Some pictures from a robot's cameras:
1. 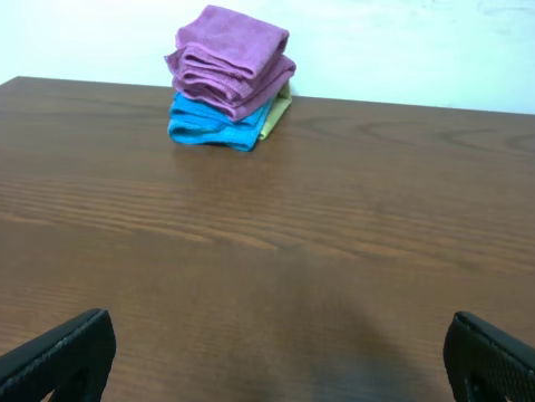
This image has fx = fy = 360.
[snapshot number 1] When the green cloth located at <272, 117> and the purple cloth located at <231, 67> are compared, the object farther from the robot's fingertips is the green cloth.
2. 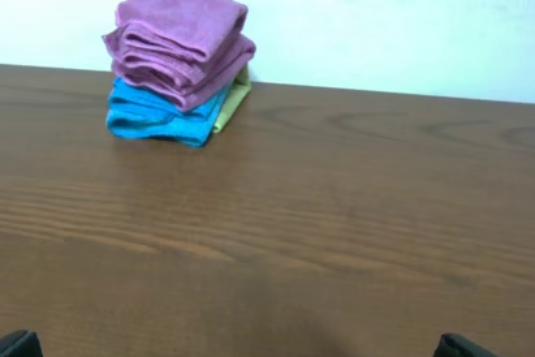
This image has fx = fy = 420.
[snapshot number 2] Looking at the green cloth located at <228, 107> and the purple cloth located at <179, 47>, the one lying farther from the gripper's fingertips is the green cloth.
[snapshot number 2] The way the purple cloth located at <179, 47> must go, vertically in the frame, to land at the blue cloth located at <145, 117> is down.
